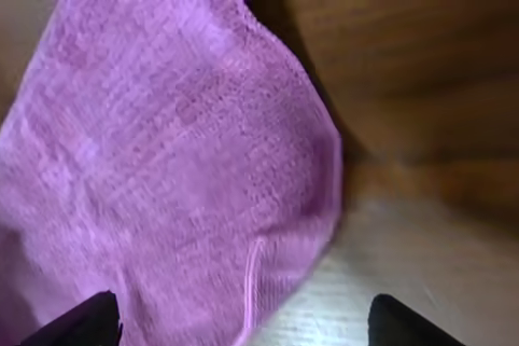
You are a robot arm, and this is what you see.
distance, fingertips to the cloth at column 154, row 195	11.3 cm.
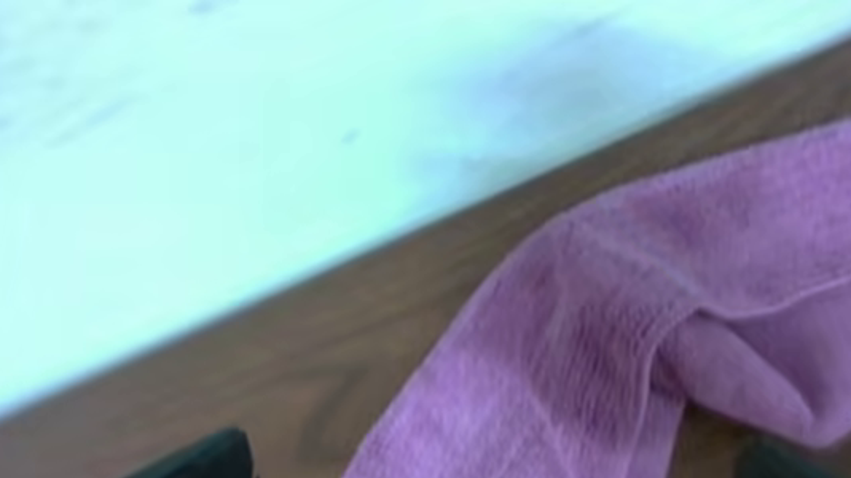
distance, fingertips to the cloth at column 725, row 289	14.7 cm.
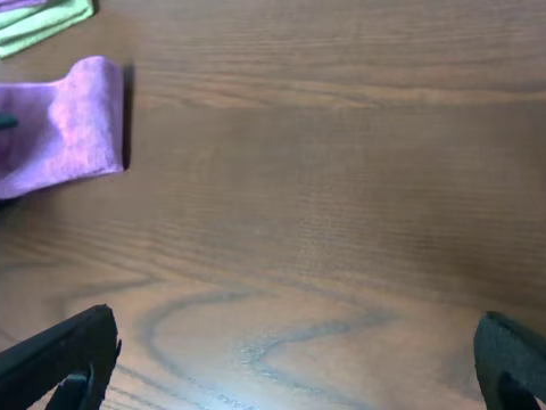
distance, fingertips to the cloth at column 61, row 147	36.3 cm.
